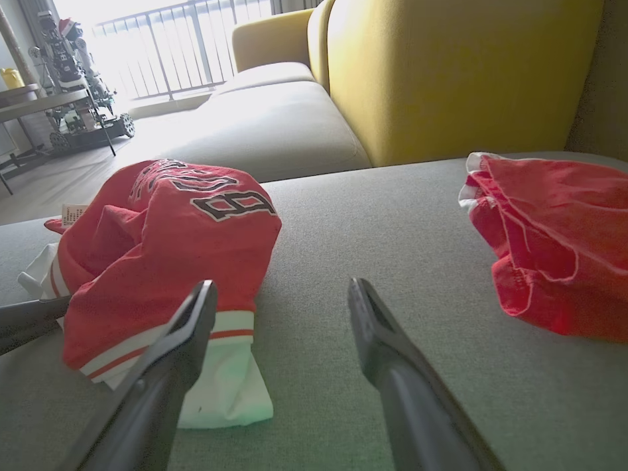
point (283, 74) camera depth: 1847 mm
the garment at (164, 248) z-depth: 177 mm
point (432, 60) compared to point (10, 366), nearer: Point (10, 366)
